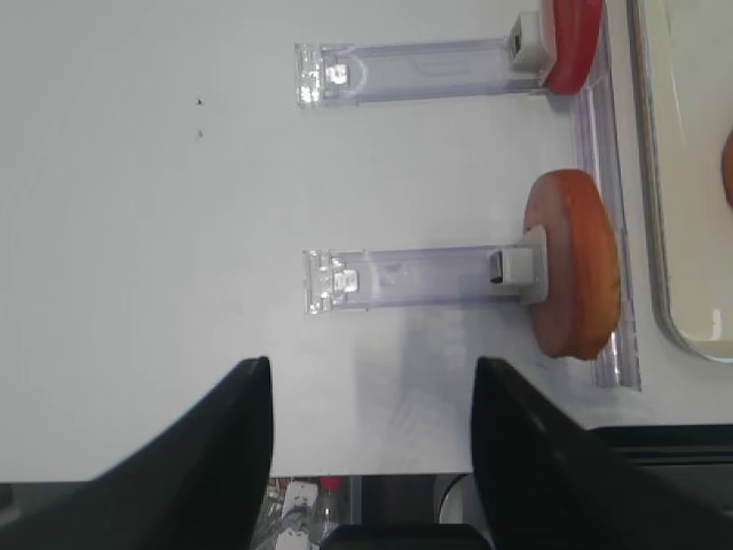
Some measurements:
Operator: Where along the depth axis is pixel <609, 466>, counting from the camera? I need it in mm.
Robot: approximately 77 mm
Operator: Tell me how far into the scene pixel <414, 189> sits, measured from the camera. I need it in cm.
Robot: approximately 33.7 cm
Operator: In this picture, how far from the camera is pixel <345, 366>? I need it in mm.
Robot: approximately 328 mm
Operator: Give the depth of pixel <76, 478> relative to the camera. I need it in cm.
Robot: approximately 32.8 cm
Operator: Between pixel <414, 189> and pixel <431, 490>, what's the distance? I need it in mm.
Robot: approximately 175 mm
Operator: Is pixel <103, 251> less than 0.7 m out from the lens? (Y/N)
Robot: Y
